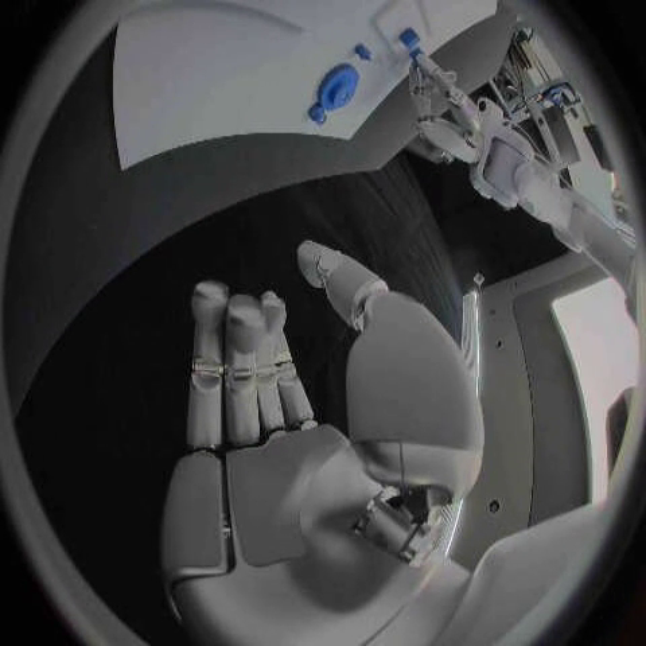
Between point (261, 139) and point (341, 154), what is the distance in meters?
0.267

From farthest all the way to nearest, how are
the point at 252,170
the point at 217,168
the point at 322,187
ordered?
the point at 322,187, the point at 252,170, the point at 217,168

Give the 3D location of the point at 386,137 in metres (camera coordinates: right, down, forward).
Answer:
(0.209, -0.447, 0.419)

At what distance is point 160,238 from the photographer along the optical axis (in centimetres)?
19.5

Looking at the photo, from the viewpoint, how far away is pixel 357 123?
0.895ft

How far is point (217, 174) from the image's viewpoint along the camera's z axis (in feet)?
0.625

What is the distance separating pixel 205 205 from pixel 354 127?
306 millimetres

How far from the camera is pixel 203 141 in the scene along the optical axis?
0.133 m

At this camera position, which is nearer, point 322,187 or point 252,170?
point 252,170

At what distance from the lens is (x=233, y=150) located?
175mm

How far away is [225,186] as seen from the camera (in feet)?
0.737

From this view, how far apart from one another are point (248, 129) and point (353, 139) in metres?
0.291

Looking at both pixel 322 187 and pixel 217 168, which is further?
pixel 322 187

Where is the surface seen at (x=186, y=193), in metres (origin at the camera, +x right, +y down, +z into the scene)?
(-0.168, -0.132, 0.174)

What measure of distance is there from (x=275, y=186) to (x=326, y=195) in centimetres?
69.9

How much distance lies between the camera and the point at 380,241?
1.196m

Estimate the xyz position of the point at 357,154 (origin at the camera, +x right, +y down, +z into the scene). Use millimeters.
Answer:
(112, -382, 425)

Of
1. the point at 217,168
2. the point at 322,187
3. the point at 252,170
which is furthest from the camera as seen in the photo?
the point at 322,187

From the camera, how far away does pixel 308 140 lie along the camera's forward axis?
0.258m

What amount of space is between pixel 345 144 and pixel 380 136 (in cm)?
15.1

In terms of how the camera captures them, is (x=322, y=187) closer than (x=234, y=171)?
No

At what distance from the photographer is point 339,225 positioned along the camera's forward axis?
3.122 feet

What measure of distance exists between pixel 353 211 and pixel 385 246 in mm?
348
